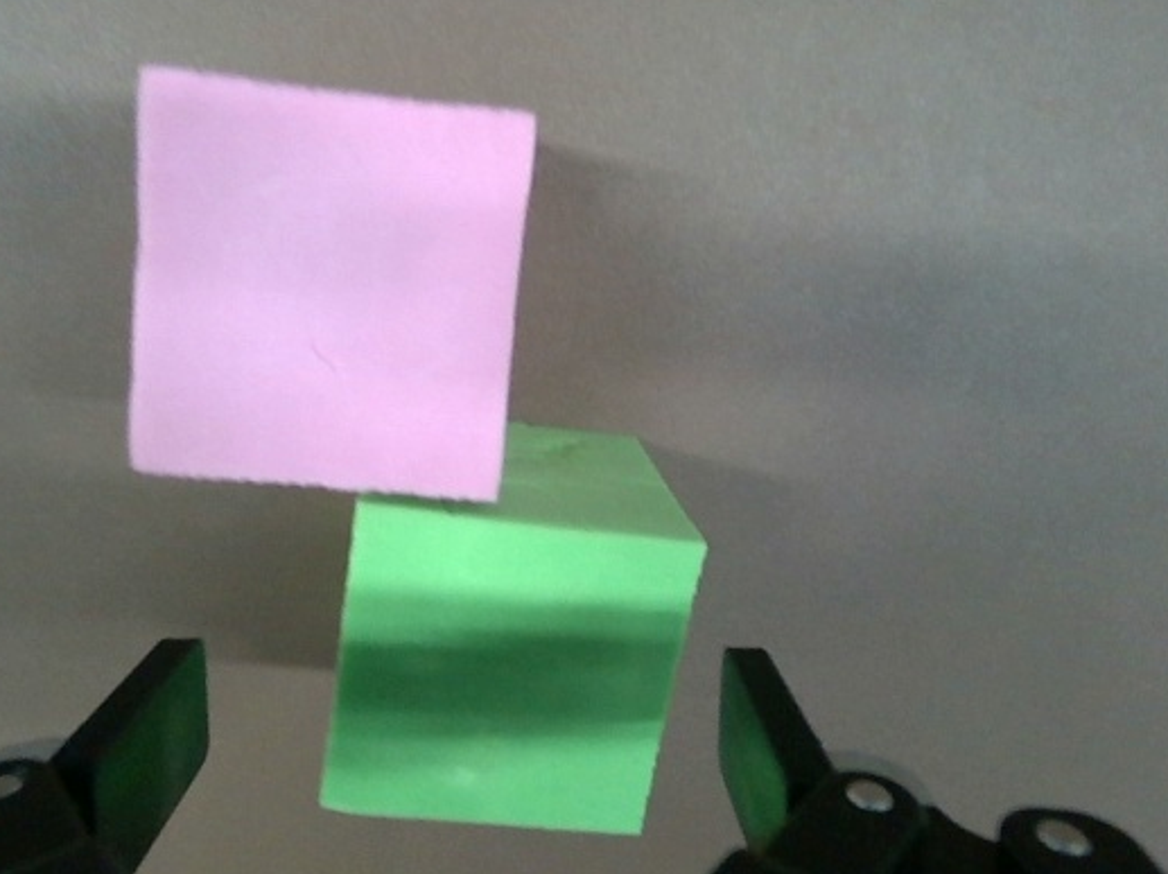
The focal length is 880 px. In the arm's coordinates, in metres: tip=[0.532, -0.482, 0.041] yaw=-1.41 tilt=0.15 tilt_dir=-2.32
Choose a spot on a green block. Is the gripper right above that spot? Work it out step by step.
Green block: at (516, 626)
Going straight down, the gripper lands at: (464, 690)
Offset right in the image ≈ 0.009 m
Offset up in the image ≈ 0.019 m
Image right, in the arm's axes = (cos(yaw), sin(yaw)) = (cos(-1.41), sin(-1.41)) = (0.160, -0.987)
Image up, in the arm's axes = (-sin(yaw), cos(yaw)) = (0.987, 0.160)
Move = offset right × image right + offset up × image up = 0.009 × (0.160, -0.987) + 0.019 × (0.987, 0.160) = (0.020, -0.006) m
Target = tip + move = (0.532, -0.482) + (0.020, -0.006) = (0.552, -0.488) m
Distance to move = √(0.020² + (-0.006)²) = 0.021 m
Lined up (within 0.02 m)? 0.021 ≥ 0.02, so no
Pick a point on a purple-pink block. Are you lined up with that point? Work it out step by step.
Purple-pink block: at (328, 254)
Going straight down, the gripper lands at: (464, 690)
Offset right in the image ≈ -0.018 m
Offset up in the image ≈ 0.083 m
Image right, in the arm's axes = (cos(yaw), sin(yaw)) = (cos(-1.41), sin(-1.41)) = (0.160, -0.987)
Image up, in the arm's axes = (-sin(yaw), cos(yaw)) = (0.987, 0.160)
Move = offset right × image right + offset up × image up = -0.018 × (0.160, -0.987) + 0.083 × (0.987, 0.160) = (0.079, 0.031) m
Target = tip + move = (0.532, -0.482) + (0.079, 0.031) = (0.611, -0.451) m
Distance to move = √(0.079² + 0.031²) = 0.085 m
Lined up (within 0.02 m)? 0.085 ≥ 0.02, so no
